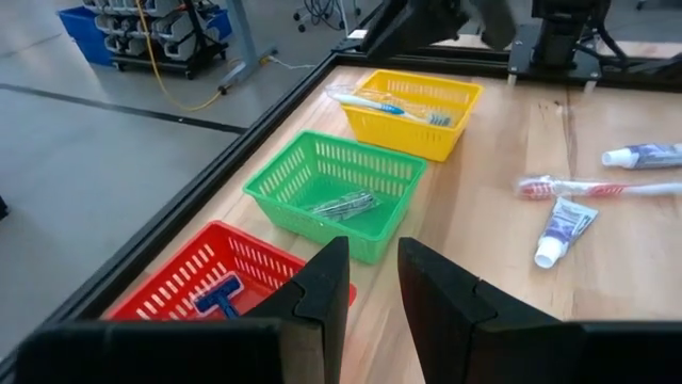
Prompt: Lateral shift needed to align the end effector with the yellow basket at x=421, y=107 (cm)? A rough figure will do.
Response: 10 cm right

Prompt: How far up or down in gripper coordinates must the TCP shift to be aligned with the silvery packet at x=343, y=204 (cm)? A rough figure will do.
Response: 8 cm down

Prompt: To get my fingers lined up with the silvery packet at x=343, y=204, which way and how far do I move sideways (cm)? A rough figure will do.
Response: 1 cm left

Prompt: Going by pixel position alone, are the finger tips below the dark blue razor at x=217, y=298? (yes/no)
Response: No

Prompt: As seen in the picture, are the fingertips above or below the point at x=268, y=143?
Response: Below

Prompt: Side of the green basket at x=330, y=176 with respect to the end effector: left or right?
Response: Left

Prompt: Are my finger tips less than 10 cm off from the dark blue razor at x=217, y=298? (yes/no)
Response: No

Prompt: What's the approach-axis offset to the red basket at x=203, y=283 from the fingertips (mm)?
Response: 163 mm

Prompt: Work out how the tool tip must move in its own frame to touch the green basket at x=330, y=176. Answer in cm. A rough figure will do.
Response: 3 cm left, 6 cm down, 30 cm forward

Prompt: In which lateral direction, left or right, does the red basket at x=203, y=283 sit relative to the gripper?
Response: Left

